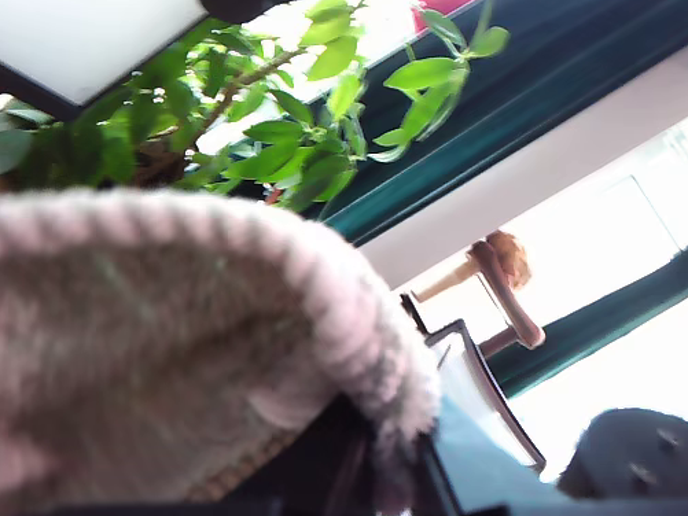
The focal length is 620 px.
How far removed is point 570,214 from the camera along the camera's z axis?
104.21 inches

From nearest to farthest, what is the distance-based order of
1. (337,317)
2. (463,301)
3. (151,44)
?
1. (337,317)
2. (151,44)
3. (463,301)

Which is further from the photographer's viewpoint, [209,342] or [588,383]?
[588,383]

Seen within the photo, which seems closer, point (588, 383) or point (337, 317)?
point (337, 317)

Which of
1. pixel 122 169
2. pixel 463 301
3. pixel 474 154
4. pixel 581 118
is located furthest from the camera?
pixel 463 301

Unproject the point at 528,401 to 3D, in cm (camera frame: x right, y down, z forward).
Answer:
(80.7, 62.9, 270.9)

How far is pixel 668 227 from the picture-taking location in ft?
8.55

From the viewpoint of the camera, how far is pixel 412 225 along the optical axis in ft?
6.62

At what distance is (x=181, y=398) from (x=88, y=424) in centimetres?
2.0

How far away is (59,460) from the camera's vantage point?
0.443ft

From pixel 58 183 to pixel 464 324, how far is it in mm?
1039

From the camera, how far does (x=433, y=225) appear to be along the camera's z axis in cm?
201.5

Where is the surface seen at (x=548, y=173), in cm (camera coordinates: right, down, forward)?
(63.4, -26.2, 190.0)

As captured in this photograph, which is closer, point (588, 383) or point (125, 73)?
point (125, 73)

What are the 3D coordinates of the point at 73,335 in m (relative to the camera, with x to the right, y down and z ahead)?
(-0.053, 0.015, 0.125)

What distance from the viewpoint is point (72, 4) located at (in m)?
0.37

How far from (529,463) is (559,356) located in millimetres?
1188

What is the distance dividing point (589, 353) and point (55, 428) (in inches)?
106.79

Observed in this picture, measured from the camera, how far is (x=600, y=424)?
210mm

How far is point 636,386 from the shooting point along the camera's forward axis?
8.854 ft

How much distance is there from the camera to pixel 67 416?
0.437ft

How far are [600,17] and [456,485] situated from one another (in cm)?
150.8

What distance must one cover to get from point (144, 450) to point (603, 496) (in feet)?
0.43
